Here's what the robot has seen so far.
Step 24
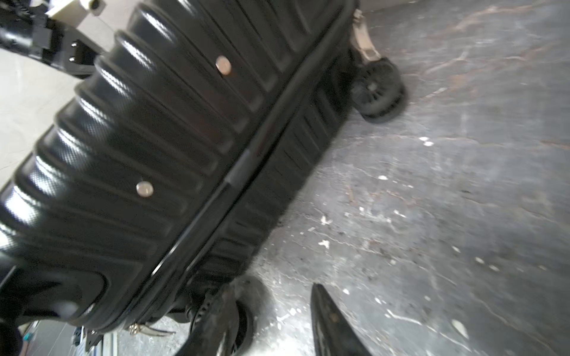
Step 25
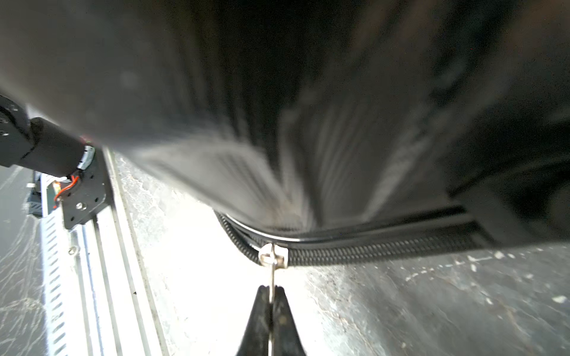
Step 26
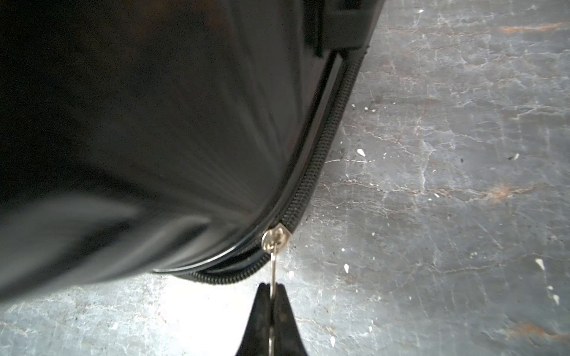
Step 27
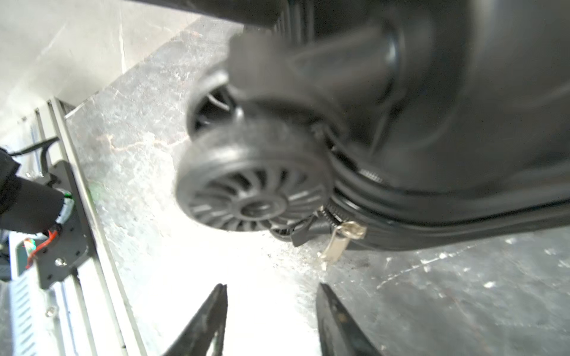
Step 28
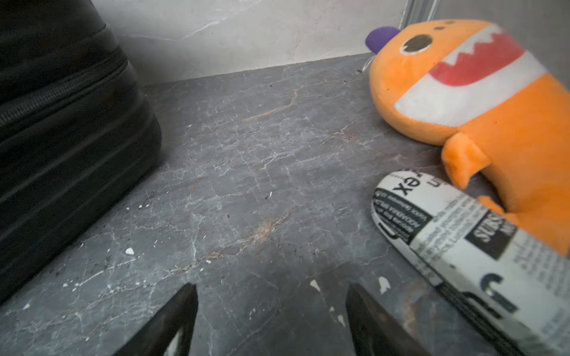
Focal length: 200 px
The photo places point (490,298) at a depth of 103 mm.
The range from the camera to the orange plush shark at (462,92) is 158 mm.
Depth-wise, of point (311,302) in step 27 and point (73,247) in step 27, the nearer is point (311,302) in step 27.
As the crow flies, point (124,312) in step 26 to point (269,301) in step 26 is 203 mm.
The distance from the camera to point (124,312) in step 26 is 198 mm.
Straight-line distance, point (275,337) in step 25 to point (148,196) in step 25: 254 mm.
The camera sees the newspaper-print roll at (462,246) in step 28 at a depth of 114 mm.
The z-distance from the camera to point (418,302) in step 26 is 167 mm.
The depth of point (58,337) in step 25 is 226 mm.
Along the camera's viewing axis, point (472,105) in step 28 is 156 mm out.
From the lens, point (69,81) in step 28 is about 149 mm away.
